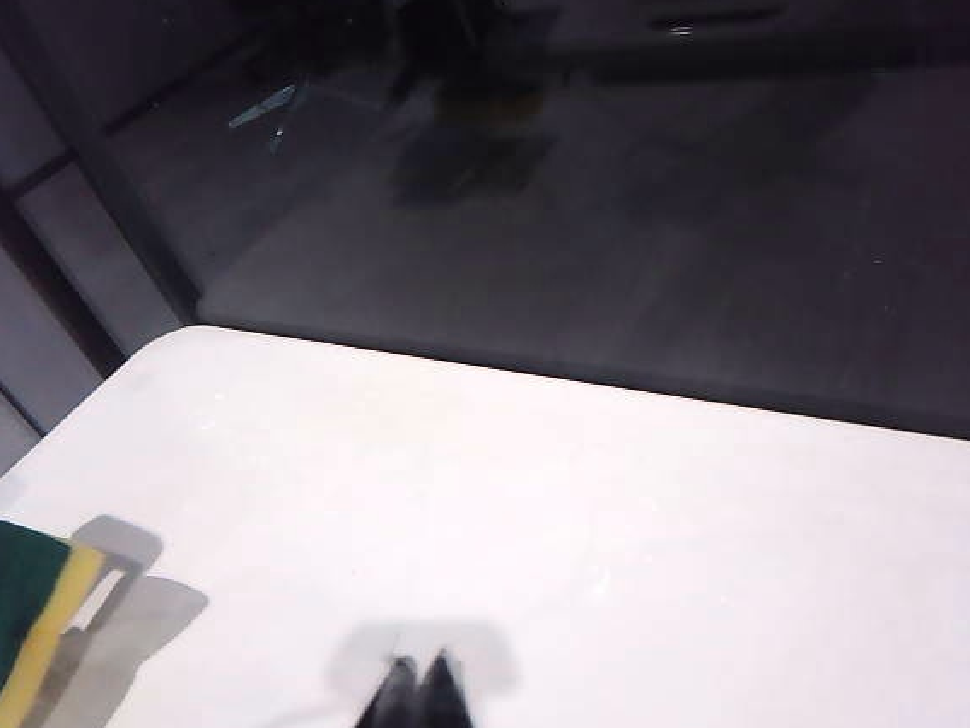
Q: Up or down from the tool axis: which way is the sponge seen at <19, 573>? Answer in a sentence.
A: In gripper coordinates, the vertical direction toward the sponge seen at <19, 573> is down.
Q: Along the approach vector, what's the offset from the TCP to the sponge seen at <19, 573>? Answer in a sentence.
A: Counting only the direction the gripper points, the sponge seen at <19, 573> is ahead of the jaw tips by 218mm.
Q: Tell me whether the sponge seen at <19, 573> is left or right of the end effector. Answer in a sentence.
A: To reach the sponge seen at <19, 573>, the hand has to go left.
